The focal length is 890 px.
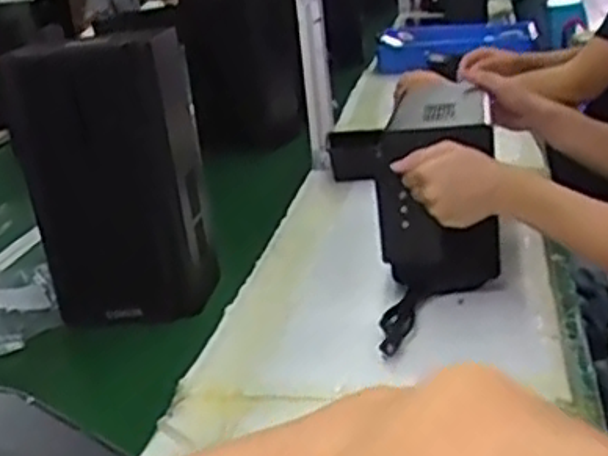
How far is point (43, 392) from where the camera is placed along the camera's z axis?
3.568ft

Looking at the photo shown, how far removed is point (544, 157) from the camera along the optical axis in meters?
1.57

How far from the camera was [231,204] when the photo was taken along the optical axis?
181.9cm

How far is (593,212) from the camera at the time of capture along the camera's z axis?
0.93 m

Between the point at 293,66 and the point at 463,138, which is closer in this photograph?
the point at 463,138

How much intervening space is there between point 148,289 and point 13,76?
30.2cm

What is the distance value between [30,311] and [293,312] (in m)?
0.39

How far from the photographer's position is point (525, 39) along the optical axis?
239.0 cm

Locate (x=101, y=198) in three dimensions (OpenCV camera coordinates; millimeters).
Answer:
(-244, -36, 1073)

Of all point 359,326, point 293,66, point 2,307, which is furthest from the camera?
point 293,66

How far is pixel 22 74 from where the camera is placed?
1.06 metres

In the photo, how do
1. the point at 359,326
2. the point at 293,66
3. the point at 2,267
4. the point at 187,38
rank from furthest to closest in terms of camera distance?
the point at 187,38
the point at 293,66
the point at 2,267
the point at 359,326

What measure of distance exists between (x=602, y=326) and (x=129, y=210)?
0.64 m

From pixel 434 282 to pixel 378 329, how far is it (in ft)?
0.42

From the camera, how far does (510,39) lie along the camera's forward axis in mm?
2406

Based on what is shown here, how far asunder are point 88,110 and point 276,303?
31.6cm

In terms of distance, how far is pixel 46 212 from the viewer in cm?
112.3

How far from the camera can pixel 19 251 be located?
1335mm

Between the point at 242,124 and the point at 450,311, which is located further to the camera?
the point at 242,124

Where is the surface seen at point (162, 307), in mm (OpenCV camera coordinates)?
(-180, 102, 1132)

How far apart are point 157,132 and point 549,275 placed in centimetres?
52.6

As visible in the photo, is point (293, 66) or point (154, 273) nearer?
point (154, 273)

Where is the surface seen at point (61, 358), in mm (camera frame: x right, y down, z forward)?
(-302, 162, 1110)
